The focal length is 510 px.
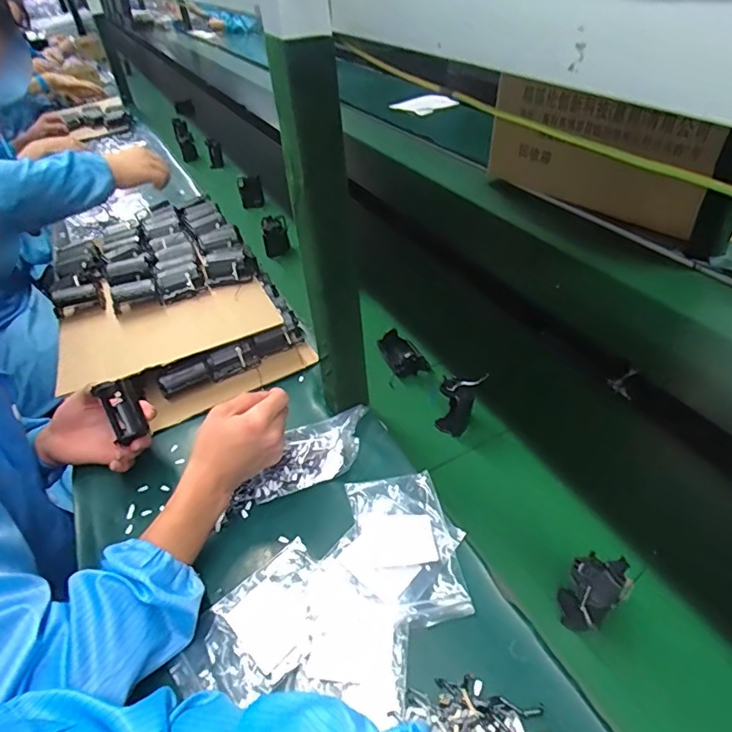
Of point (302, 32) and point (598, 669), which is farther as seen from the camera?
point (598, 669)

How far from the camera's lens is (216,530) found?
543 mm

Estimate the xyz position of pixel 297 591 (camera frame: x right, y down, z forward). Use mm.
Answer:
(-64, 212, 480)

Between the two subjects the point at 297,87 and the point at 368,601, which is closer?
the point at 297,87

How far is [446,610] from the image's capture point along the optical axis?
17.55 inches

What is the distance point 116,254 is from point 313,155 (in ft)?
1.82

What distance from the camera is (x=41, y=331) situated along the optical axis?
3.705 ft

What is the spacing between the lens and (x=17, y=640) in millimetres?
381

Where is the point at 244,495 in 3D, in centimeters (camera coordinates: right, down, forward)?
(-13.3, 14.2, 56.3)

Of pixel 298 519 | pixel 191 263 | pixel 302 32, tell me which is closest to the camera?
pixel 302 32

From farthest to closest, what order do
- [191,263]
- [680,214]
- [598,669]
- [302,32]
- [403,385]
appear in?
[680,214] → [191,263] → [403,385] → [598,669] → [302,32]

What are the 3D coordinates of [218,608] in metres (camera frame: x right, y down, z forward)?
(-0.138, 0.226, 0.477)

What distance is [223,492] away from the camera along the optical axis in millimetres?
515

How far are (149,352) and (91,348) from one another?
80mm

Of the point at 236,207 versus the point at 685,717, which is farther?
the point at 236,207

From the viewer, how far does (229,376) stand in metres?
0.71

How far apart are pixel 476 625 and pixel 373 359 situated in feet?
1.18

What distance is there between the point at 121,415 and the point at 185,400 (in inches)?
4.08

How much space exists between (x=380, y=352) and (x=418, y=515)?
261mm

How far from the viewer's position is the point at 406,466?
59.4cm

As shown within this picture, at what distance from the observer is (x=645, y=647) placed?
1.416ft

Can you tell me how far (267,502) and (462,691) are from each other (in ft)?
0.86

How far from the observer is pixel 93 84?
1835mm
